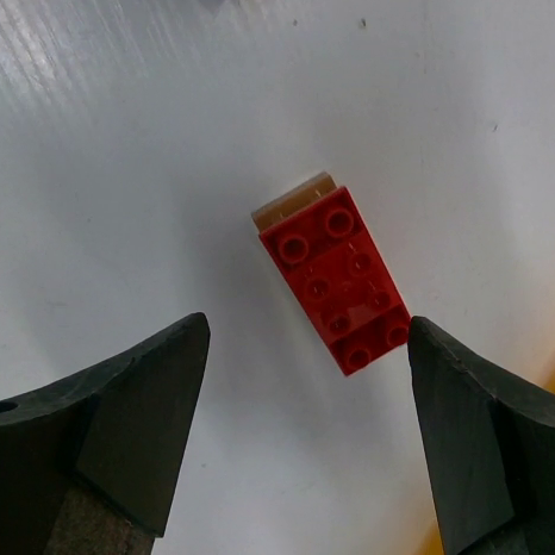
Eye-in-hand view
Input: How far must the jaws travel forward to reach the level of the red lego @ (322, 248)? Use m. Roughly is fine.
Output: It's 0.02 m.
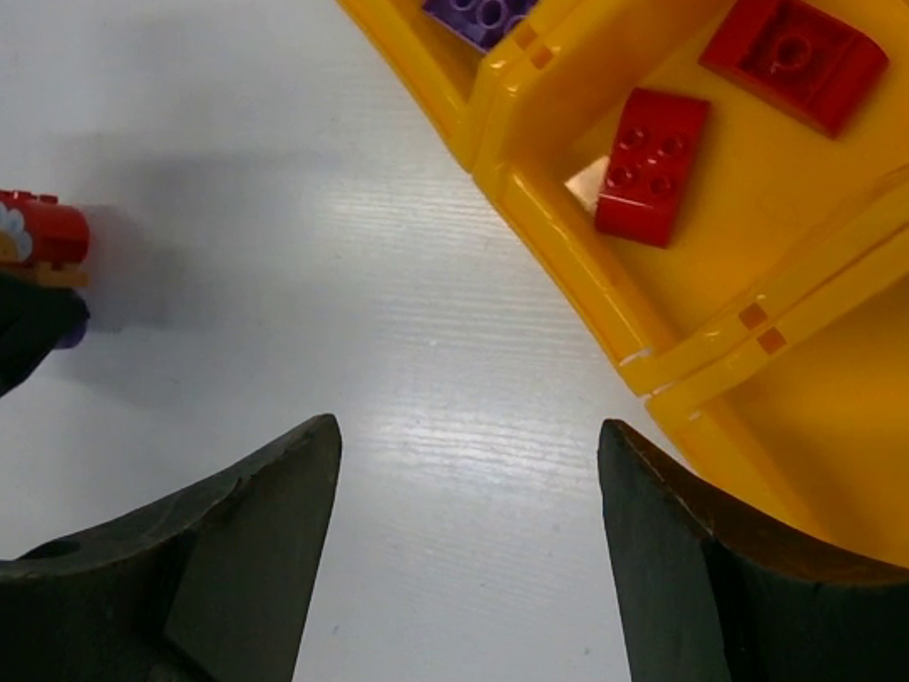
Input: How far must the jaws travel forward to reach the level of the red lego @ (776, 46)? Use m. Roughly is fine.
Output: It's 0.16 m.
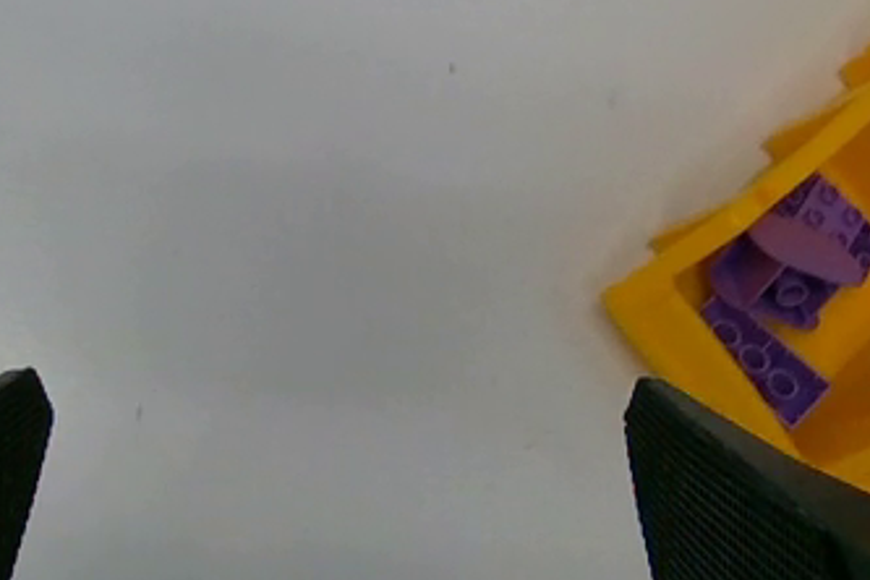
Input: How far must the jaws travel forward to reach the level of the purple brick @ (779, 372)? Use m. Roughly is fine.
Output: It's 0.17 m.
